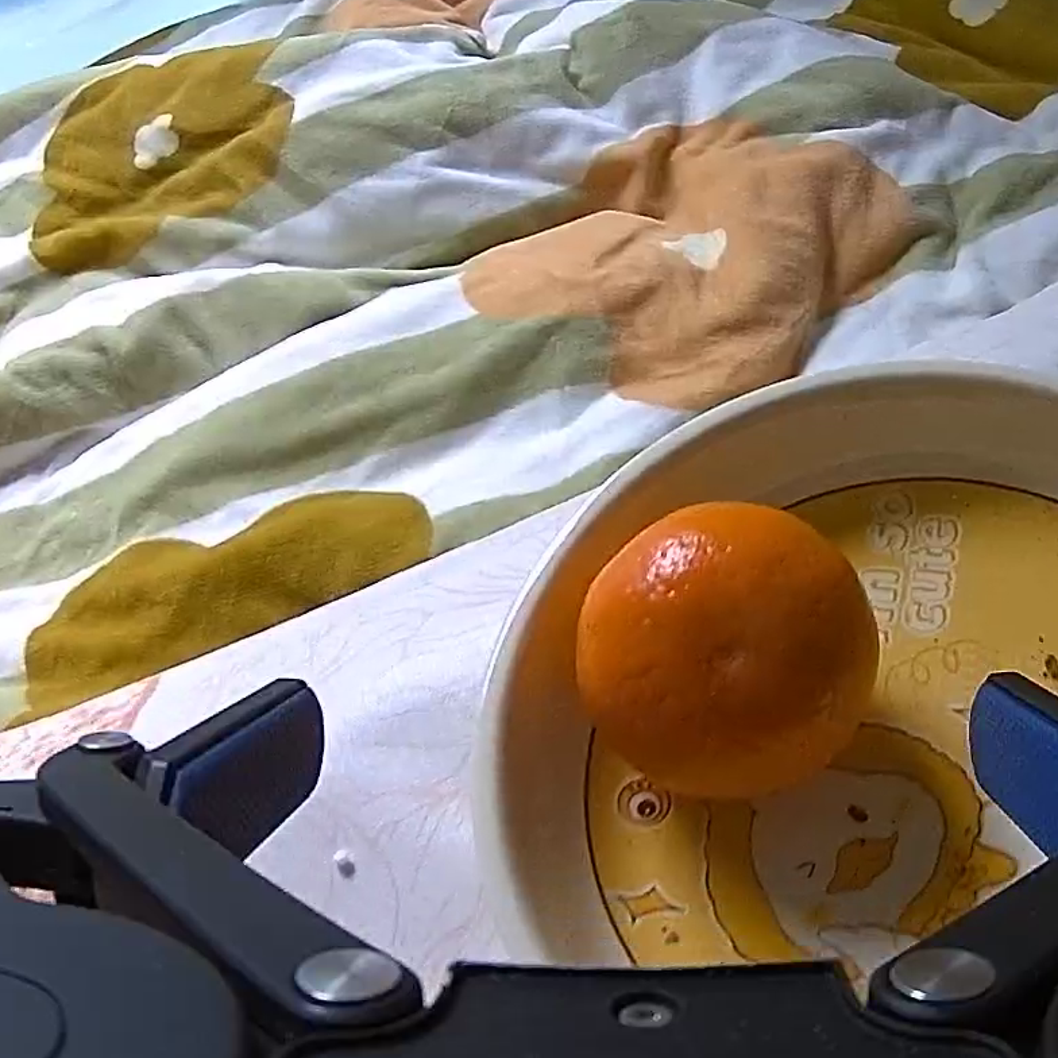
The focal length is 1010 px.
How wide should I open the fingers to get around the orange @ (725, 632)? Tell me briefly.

Somewhere near 6.1 cm.

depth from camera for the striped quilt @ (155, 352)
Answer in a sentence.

I'd say 62.1 cm.

